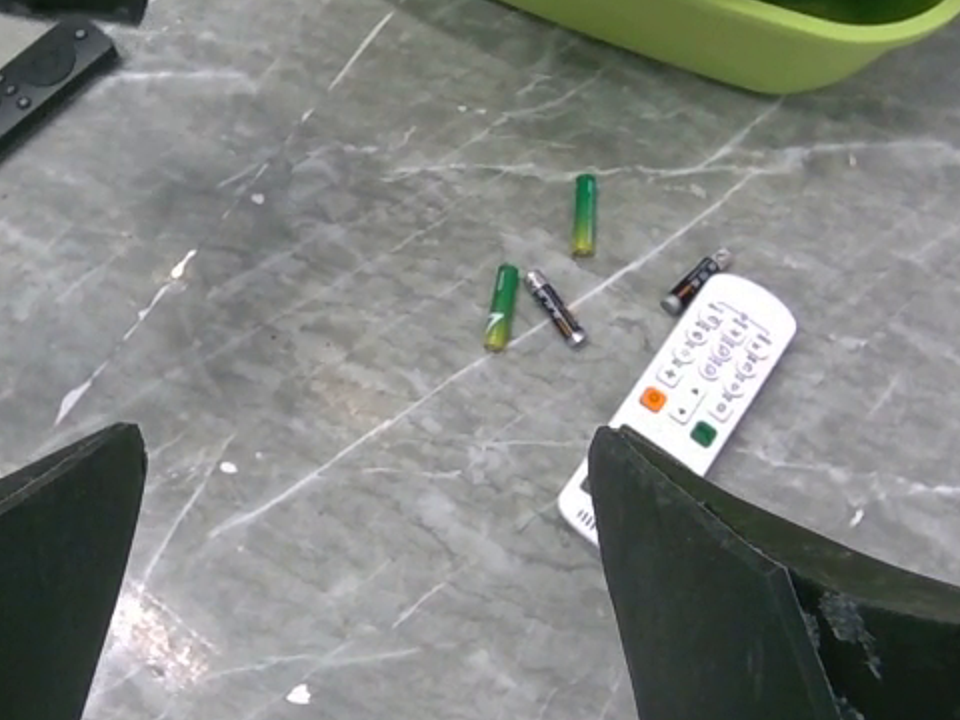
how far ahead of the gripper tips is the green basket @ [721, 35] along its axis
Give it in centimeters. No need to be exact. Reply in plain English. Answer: The forward offset of the green basket @ [721, 35] from the gripper's fingertips along the tool axis is 27 centimeters.
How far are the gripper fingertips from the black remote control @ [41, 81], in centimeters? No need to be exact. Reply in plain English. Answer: Distance from the claw tips to the black remote control @ [41, 81] is estimated at 37 centimeters.
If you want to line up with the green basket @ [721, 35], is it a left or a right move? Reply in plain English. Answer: Measured against the claw, the green basket @ [721, 35] lies right.
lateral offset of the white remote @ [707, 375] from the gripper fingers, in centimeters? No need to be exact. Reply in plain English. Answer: The TCP must translate sideways to align with the white remote @ [707, 375], by 15 centimeters to the right.
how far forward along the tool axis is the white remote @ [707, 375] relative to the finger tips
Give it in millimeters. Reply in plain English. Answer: The fingertips would draw even with the white remote @ [707, 375] after a forward move of 136 millimeters.
